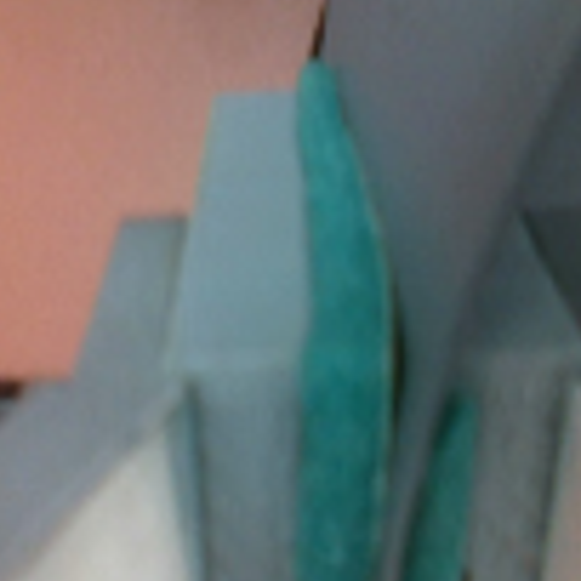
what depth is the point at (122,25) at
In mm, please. 144 mm.
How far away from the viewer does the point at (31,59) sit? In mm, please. 145 mm.
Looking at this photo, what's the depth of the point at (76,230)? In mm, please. 156 mm.
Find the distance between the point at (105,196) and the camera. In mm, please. 154 mm.
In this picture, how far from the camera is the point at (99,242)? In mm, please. 157 mm.
